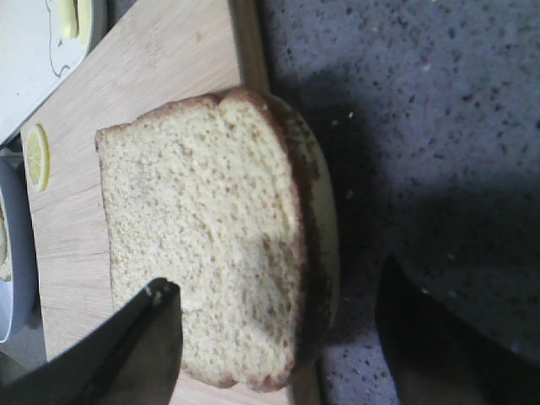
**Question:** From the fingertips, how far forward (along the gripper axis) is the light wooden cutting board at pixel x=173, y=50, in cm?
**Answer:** 11.5 cm

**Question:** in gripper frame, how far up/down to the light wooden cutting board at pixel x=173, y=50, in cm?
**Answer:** 6.5 cm up

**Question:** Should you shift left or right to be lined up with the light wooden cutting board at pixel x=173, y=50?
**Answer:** Left

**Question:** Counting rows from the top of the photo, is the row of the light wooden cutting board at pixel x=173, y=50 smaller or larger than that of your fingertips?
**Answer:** Smaller

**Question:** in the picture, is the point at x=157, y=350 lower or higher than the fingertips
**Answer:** Lower

